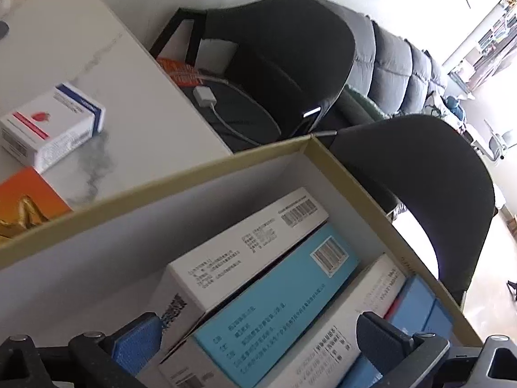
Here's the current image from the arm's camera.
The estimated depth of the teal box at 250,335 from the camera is 16.3 centimeters.
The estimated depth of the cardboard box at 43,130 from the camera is 22.0 centimeters.
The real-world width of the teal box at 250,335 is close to 3.7 centimeters.
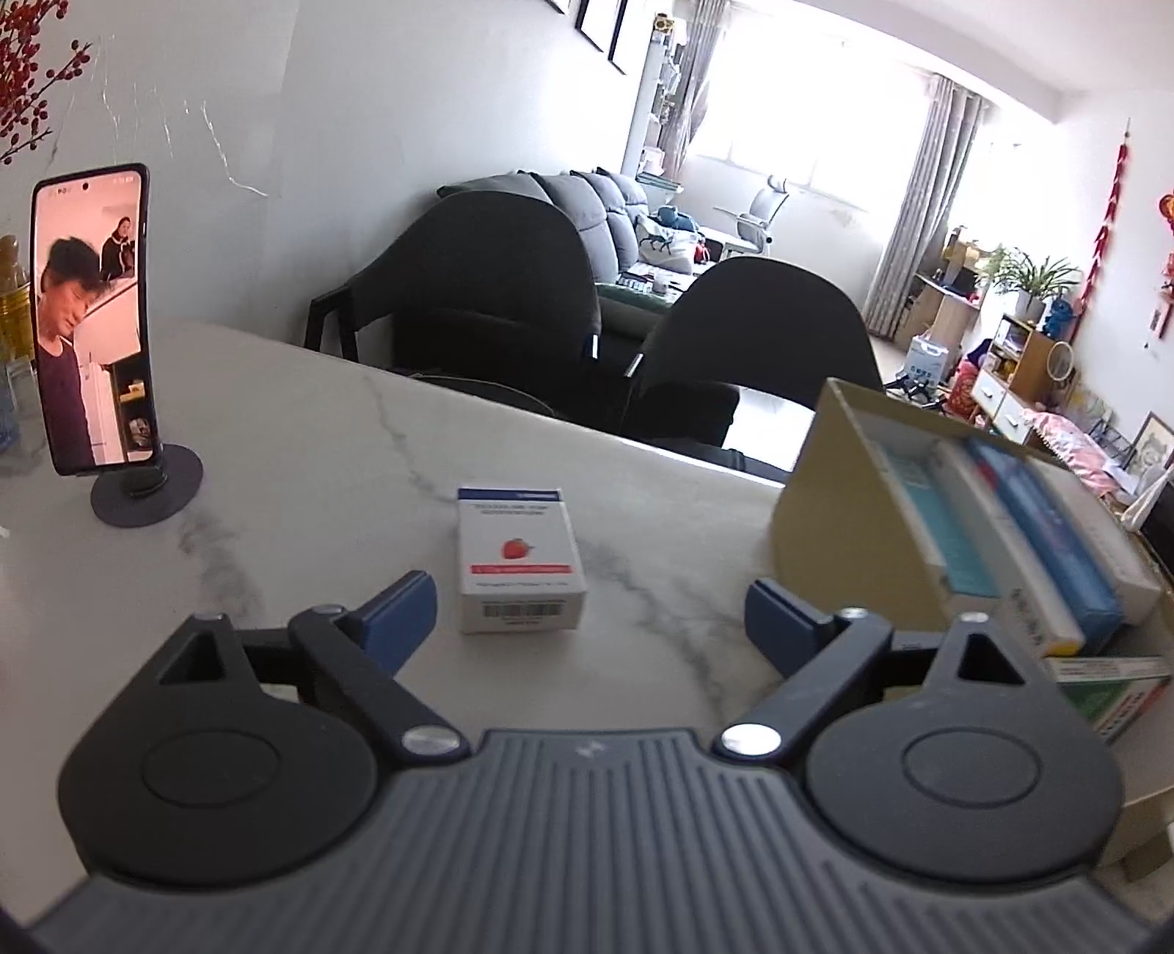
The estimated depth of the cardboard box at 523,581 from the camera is 25.0 centimeters.
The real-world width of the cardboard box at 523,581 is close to 5.9 centimeters.
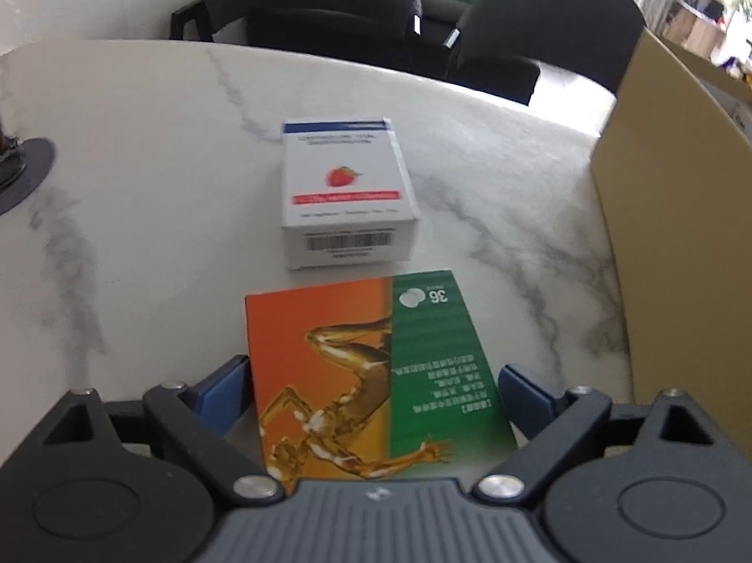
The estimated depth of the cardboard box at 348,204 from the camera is 19.2 centimeters.
